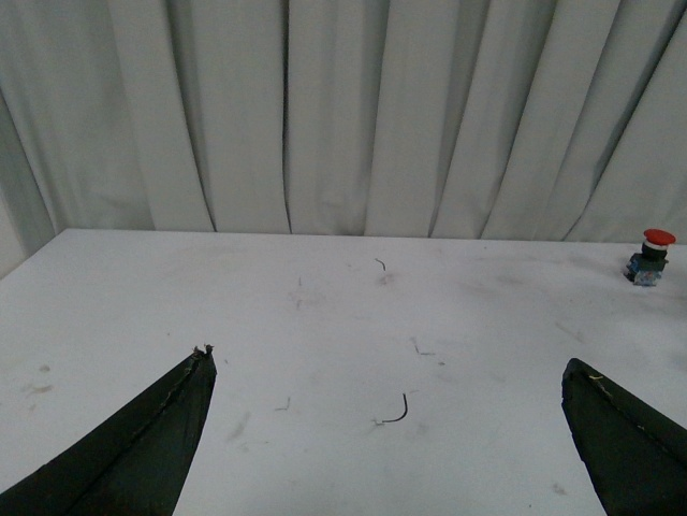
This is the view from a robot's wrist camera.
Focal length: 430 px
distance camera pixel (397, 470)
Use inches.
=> 13.9 inches.
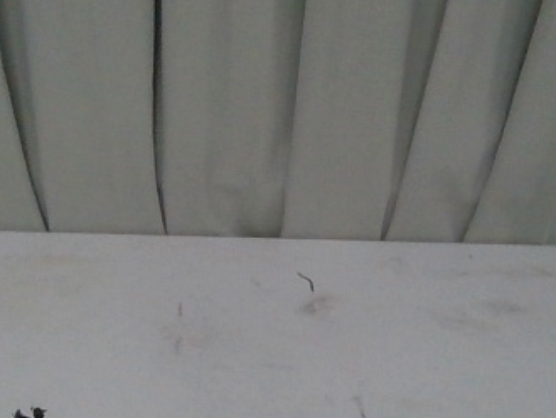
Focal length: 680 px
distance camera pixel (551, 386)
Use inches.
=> 20.3 inches.
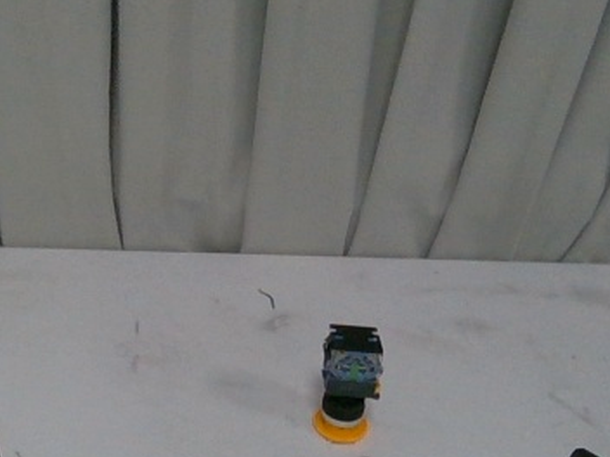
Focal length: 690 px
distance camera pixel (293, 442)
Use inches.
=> 18.4 inches.
